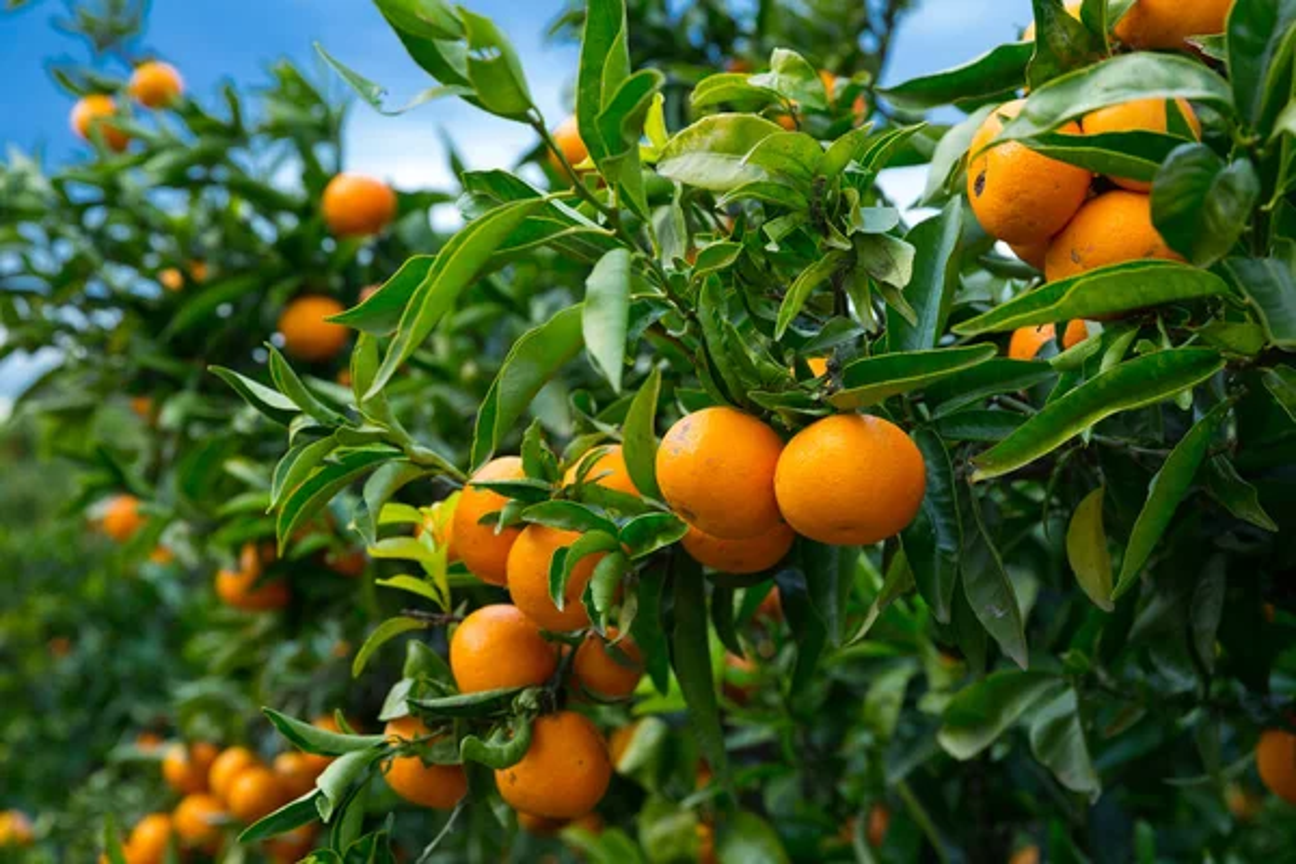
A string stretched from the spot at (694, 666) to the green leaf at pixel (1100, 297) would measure 306 millimetres.
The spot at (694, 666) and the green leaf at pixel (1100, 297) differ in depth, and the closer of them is the green leaf at pixel (1100, 297).
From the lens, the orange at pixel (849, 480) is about 758 millimetres away.
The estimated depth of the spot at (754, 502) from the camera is 793 millimetres.
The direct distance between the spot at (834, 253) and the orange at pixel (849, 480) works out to 108 millimetres.
